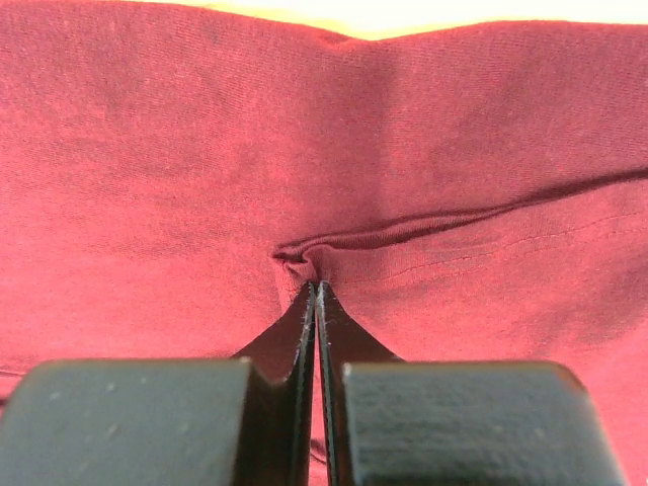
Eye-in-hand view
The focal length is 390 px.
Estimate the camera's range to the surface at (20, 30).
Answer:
114 mm
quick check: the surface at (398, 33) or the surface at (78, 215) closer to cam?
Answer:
The surface at (398, 33)
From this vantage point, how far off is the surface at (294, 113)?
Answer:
119 mm
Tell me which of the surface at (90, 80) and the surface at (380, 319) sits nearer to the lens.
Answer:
The surface at (90, 80)
